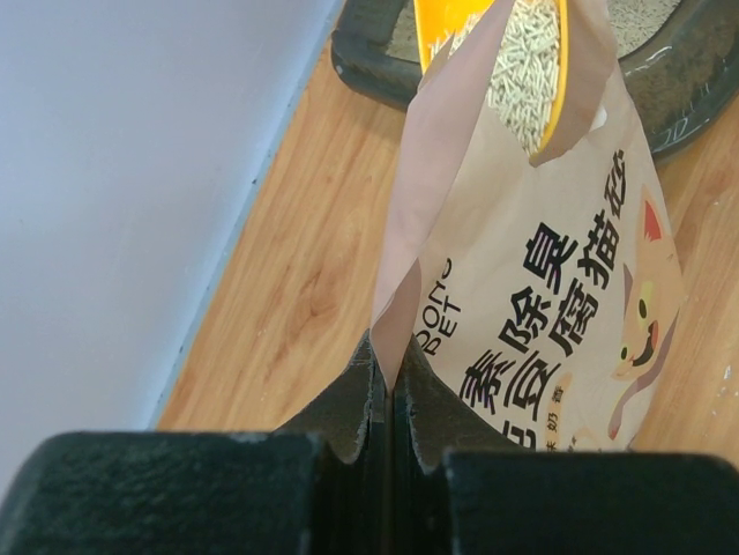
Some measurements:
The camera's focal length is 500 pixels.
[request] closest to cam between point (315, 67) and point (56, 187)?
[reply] Point (56, 187)
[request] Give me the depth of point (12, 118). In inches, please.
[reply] 17 inches
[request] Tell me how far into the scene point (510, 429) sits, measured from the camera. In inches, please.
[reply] 7 inches
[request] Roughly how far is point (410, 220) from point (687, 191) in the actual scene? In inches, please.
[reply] 12 inches
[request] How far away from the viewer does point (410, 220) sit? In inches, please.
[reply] 5 inches
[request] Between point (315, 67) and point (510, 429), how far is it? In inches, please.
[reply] 21 inches
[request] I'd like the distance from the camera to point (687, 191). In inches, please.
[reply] 13 inches
